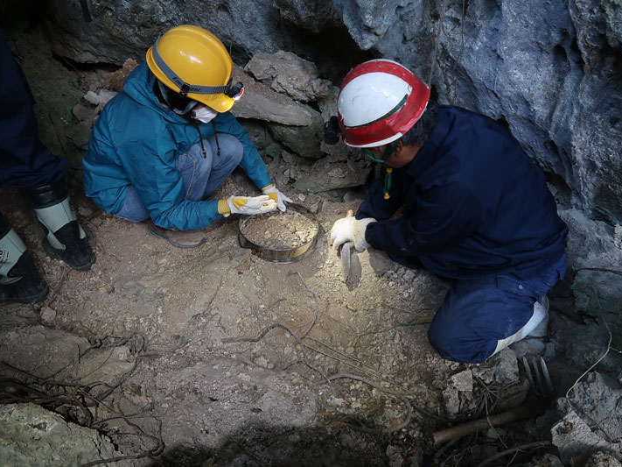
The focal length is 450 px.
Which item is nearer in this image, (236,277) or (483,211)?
(483,211)

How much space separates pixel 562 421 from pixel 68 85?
4.28 metres

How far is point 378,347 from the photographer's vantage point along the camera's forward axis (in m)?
2.74

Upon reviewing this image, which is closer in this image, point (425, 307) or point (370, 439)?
point (370, 439)

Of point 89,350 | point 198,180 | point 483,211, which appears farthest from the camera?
point 198,180

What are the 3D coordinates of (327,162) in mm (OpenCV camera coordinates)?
(139, -587, 3756)

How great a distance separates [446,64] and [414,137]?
1.21 m

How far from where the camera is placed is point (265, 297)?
301cm

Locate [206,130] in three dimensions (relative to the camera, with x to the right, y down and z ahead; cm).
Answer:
(-71, -70, 309)

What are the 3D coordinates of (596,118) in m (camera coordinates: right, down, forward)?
(1.55, -0.62, 2.43)

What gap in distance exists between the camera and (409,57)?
329 centimetres

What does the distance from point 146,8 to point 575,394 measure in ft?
12.8

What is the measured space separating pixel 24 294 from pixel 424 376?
2544 millimetres

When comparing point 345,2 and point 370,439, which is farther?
point 345,2

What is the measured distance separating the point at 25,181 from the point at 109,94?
1.44 metres

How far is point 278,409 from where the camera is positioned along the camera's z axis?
2.33 m

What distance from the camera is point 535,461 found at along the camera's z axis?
2028 millimetres

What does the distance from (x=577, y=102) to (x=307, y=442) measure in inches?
90.6

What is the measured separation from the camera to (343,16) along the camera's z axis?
299cm

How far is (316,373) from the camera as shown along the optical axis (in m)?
2.59

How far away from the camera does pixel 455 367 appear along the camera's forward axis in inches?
103

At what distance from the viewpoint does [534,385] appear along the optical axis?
253 cm

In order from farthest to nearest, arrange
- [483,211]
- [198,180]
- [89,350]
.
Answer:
1. [198,180]
2. [89,350]
3. [483,211]
